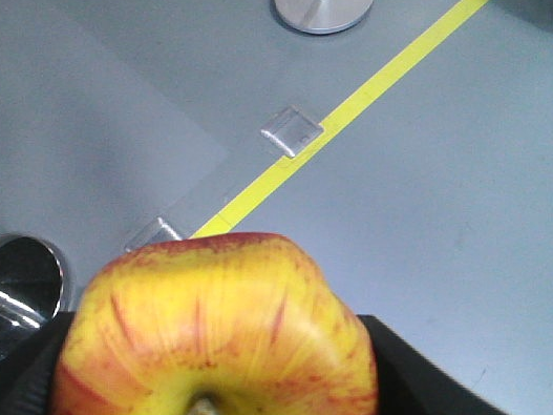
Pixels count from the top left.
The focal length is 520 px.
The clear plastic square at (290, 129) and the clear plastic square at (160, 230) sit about 16.4 inches from each other.
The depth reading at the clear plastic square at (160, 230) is 48.5 inches.
